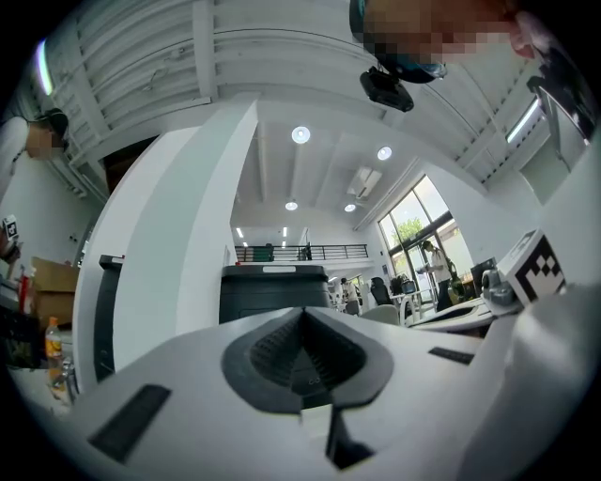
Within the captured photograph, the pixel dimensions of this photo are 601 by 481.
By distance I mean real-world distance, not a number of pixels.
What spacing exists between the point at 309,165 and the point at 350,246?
393.3 cm

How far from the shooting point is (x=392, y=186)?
182.93 inches

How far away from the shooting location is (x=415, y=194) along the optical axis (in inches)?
171.77

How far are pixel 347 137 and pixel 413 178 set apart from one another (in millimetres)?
2884

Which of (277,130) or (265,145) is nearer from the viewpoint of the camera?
(277,130)

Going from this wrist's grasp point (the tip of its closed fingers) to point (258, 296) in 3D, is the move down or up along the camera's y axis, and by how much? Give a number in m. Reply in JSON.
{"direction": "down", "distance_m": 0.168}

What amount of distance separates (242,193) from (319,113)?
17.698 ft

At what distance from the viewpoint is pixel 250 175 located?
4912 mm

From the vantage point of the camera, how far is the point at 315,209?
667.5cm

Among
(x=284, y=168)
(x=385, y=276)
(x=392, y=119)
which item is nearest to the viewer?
(x=392, y=119)

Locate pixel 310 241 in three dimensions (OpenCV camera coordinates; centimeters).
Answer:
(39.3, 10.8, 609.2)

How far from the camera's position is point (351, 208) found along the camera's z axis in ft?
19.824

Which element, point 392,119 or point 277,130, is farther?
point 277,130

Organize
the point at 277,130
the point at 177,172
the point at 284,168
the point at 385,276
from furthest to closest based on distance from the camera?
1. the point at 385,276
2. the point at 284,168
3. the point at 277,130
4. the point at 177,172

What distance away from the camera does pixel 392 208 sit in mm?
5512

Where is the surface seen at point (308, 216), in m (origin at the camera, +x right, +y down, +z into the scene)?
(0.335, -1.068, 6.525)

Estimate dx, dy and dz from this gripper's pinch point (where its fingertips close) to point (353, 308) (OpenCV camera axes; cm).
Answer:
(147.1, 191.0, 353.4)

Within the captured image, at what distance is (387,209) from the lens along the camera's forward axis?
18.687 ft

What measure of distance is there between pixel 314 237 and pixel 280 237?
1.485m

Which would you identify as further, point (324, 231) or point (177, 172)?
point (324, 231)

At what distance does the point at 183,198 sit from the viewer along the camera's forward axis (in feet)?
1.028

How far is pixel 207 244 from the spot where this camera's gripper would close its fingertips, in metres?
0.372

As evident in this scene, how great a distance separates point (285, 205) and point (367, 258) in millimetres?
4404

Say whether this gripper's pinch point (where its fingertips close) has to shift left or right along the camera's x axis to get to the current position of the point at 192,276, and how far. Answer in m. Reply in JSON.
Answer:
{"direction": "left", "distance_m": 0.259}

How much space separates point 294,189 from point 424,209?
5.034 m

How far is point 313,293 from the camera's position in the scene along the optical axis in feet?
1.943

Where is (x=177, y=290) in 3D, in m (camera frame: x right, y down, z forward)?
(-0.245, 0.102, 0.219)
